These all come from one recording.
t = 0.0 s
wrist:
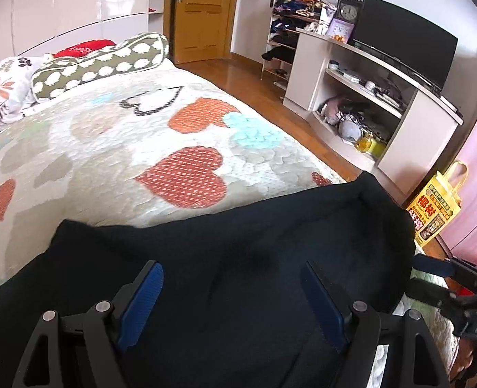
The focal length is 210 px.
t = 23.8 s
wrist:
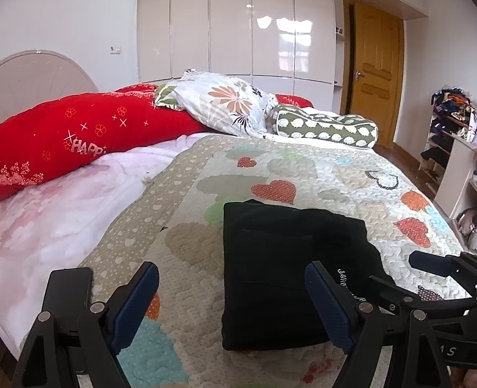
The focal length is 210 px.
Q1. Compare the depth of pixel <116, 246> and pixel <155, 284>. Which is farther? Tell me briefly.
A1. Pixel <116, 246> is farther.

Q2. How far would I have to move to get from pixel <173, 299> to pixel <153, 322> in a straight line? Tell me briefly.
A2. Around 1.5 inches.

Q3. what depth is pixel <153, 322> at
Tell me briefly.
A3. I'd say 7.1 inches.

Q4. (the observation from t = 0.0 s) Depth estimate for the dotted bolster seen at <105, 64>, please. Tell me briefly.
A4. It's roughly 15.7 inches from the lens.

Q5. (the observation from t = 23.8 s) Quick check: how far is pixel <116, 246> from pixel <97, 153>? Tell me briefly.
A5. Approximately 16.8 inches.

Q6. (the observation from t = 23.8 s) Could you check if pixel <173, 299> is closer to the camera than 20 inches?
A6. yes

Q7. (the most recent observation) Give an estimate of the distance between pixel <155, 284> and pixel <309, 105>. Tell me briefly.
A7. Close to 56.4 inches.

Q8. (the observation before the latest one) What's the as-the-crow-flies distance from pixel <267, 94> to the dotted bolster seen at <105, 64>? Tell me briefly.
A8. roughly 62.6 inches

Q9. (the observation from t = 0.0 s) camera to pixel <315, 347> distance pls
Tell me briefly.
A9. I'd say 4.4 inches.

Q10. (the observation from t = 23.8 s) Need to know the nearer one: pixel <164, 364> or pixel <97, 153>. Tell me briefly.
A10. Pretty sure it's pixel <164, 364>.

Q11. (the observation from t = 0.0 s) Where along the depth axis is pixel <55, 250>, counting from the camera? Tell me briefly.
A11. 4.7 inches.

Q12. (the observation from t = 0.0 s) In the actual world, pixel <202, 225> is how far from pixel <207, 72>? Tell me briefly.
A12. Around 91.9 inches.

